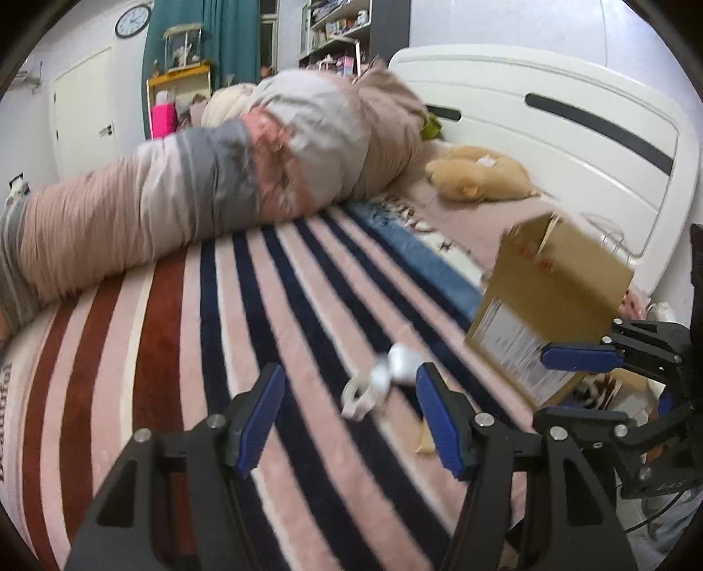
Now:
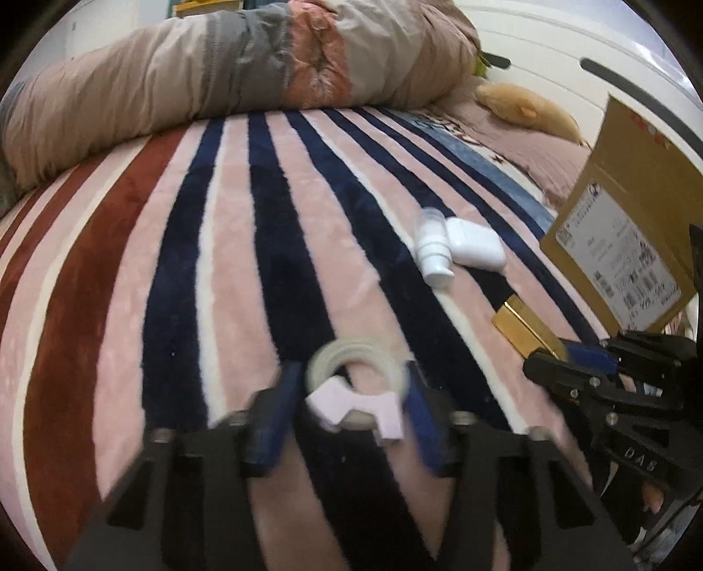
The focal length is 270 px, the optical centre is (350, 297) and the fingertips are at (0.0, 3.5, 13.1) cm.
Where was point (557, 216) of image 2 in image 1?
[475, 317]
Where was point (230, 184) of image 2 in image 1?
[236, 336]
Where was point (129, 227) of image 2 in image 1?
[175, 376]
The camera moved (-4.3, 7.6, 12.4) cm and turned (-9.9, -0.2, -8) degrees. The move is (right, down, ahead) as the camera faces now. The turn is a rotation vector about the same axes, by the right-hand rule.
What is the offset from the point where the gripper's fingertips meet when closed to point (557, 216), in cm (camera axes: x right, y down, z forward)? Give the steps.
Same point in image 1: (475, 317)
Lens distortion: too large to triangulate
Depth by eye ~ 19.3 cm
Right of the camera ~ 19.7 cm
Down from the camera ~ -7.7 cm
Offset = (right, down, depth) - fingertips = (19.7, -7.7, 19.3) - (0.0, 3.5, 13.1) = (19.7, -11.2, 6.2) cm
Between the fingers? no
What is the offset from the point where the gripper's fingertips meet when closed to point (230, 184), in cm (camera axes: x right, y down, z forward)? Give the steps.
Same point in image 1: (236, 336)
Lens distortion: too large to triangulate
Depth by eye ~ 21.0 cm
Right of the camera ~ -10.7 cm
Down from the camera ~ -10.1 cm
Offset = (right, down, depth) - fingertips = (-10.7, -10.1, 21.0) - (0.0, 3.5, 13.1) = (-10.7, -13.6, 7.9) cm
Between the fingers? no
